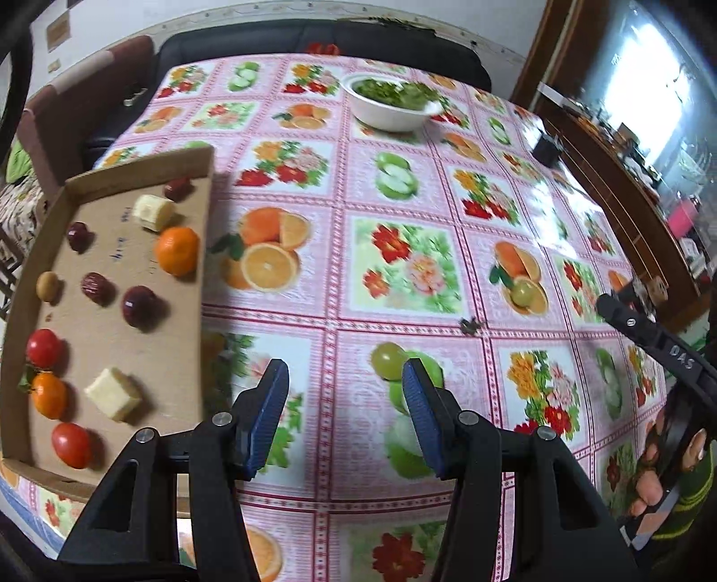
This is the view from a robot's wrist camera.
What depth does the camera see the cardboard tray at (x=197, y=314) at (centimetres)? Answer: 14.0 centimetres
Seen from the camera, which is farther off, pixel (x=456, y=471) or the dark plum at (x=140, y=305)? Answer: the dark plum at (x=140, y=305)
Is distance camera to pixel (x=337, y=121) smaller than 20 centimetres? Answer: no
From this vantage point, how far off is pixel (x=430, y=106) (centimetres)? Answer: 32.3 centimetres
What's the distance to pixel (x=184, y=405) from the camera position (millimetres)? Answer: 142 millimetres
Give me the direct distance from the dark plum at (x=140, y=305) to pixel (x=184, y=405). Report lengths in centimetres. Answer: 7.2 centimetres
